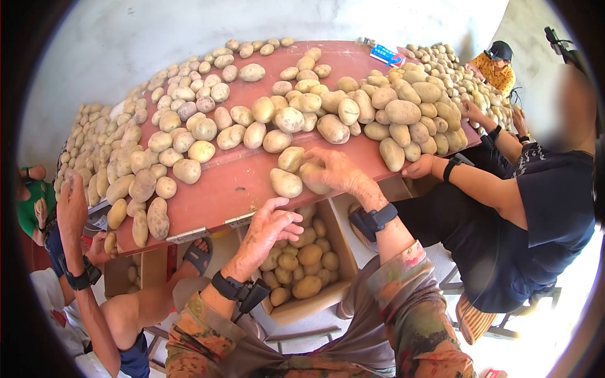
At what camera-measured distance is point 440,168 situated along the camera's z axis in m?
0.439

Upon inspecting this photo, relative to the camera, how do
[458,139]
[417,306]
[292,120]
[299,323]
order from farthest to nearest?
1. [299,323]
2. [458,139]
3. [292,120]
4. [417,306]

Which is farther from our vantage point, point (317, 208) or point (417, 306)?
point (317, 208)

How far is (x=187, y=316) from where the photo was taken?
0.205 meters

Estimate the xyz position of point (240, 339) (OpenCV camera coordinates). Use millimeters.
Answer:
(-131, 279, 247)

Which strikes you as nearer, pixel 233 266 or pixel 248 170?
pixel 233 266

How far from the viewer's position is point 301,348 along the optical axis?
549 millimetres

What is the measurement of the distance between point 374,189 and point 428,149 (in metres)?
0.297

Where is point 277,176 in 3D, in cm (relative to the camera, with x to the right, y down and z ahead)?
(-6.8, -1.5, 37.4)

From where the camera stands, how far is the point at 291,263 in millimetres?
534

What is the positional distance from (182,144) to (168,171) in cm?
8.4

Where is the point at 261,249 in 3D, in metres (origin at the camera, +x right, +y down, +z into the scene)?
(-0.080, 0.101, 0.282)

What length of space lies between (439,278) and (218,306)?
0.936 meters

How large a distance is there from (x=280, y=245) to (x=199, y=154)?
0.351 m

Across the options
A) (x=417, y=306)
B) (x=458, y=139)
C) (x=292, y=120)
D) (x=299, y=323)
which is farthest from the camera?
(x=299, y=323)

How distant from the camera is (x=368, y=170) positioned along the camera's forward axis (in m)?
0.467

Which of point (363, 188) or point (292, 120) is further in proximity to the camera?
point (292, 120)

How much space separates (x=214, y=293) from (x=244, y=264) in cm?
7.2

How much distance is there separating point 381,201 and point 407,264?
11.1 centimetres

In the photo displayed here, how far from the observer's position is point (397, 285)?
0.253 metres

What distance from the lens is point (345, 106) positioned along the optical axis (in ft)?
1.362

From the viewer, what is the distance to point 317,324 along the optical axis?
1.991ft

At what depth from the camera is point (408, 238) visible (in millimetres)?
277
